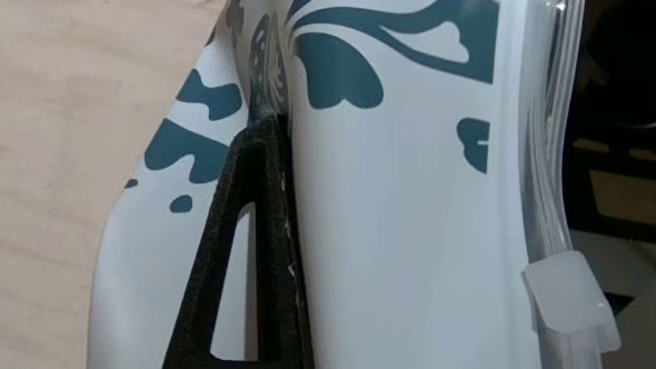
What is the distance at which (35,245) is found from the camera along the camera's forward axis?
0.783 ft

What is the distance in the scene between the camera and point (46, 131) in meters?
0.270

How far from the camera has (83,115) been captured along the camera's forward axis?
28.0 cm

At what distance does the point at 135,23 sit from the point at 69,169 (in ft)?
0.301

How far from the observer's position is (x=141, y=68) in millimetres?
305

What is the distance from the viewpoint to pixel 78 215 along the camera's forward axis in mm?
251

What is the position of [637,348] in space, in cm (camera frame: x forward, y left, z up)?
(42.5, -16.6, -8.9)

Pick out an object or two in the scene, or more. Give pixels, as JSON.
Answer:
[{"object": "clear zip slider", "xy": [568, 297]}, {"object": "bag", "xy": [425, 222]}]

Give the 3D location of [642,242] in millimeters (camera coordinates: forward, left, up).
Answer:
(569, -226, -42)

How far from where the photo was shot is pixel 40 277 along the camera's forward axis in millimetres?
232

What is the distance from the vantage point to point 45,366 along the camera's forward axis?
0.214m

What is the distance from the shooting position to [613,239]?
0.559 metres
